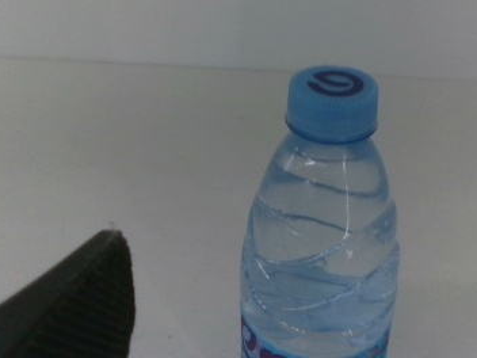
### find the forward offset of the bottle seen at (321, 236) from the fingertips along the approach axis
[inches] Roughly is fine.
Around 3 inches

